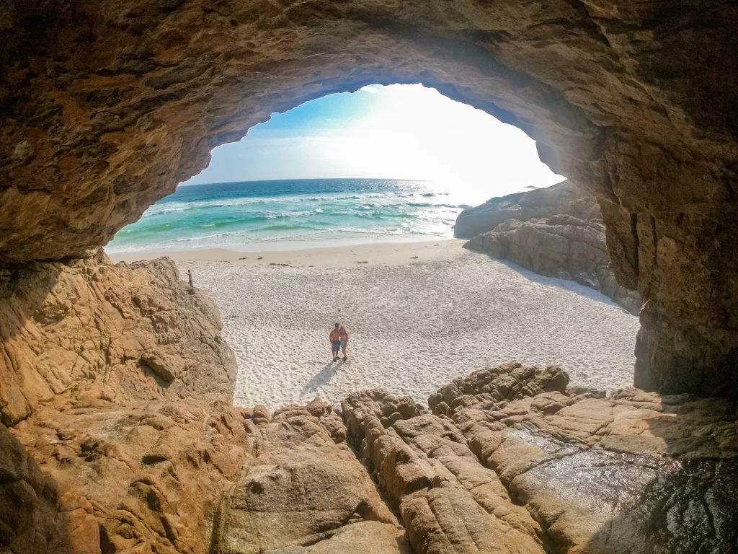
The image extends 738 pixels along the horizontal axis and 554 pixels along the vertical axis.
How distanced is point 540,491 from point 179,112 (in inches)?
311

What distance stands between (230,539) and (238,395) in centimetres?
698

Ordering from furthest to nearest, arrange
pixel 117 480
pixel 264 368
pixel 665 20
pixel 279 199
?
1. pixel 279 199
2. pixel 264 368
3. pixel 117 480
4. pixel 665 20

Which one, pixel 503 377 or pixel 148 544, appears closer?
pixel 148 544

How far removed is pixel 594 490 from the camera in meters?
5.37

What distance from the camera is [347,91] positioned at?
9172 mm

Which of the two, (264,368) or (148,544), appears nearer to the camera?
(148,544)

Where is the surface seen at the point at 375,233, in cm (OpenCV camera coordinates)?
(62, -439, 3981)

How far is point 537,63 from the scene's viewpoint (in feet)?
19.3

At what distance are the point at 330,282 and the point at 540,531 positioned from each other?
57.0 feet

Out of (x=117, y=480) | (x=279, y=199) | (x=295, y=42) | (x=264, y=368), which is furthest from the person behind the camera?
(x=279, y=199)

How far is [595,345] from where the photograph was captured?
559 inches

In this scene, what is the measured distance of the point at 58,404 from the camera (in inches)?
246

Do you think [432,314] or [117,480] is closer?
[117,480]

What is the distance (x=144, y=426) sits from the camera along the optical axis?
5723 mm

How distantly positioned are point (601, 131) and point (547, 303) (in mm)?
12477

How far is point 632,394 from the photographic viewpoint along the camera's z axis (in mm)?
8453

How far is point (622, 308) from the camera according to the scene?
17.5m

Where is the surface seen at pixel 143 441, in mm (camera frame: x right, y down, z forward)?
(-3116, 2271, 5457)

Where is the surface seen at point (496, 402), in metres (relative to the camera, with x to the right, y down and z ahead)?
(3.01, 2.94, 9.30)

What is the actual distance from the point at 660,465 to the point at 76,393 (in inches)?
359

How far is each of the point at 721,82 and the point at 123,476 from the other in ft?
26.4

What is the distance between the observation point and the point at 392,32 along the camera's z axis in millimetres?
5918
